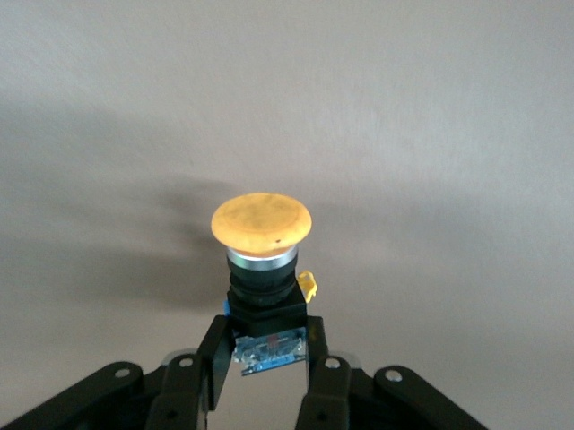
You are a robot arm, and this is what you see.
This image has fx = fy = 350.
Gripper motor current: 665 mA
[request] I want to know how far pixel column 343, row 195 is from pixel column 511, row 73. Use meters. Round it.
[reply] Approx. 0.13 m.
[request] Could you work out the distance between pixel column 523, row 182 and the button near column 261, row 269? Use meters. Round it.
[reply] Approx. 0.20 m.
[request] Which one is closer up, pixel column 217, row 269 or pixel column 144, row 70?
[reply] Pixel column 144, row 70.
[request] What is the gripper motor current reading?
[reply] The gripper motor current is 665 mA.
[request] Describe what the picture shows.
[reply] A black gripper holds a push button with a yellow-orange mushroom-shaped top and a clear blue part underneath, in front of a plain grey surface.
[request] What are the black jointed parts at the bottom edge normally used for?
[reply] They are gripper fingers, used for grasping and holding objects.
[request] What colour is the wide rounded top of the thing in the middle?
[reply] It is yellow-orange.
[request] Depth of the button near column 261, row 269 from the viewer? Use meters. Round it.
[reply] Approx. 0.13 m.
